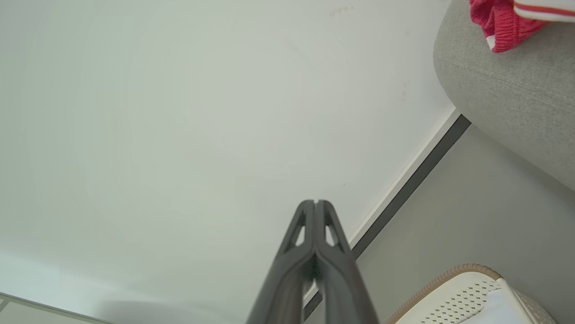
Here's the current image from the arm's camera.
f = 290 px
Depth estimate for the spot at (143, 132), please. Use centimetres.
72.4 centimetres.
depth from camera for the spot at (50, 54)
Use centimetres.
64.4 centimetres.
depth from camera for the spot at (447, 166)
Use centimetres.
71.2 centimetres.
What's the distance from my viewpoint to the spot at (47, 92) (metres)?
0.680 metres.
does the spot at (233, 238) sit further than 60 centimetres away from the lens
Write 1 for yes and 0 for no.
1
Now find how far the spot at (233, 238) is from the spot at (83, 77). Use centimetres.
54.1 centimetres.
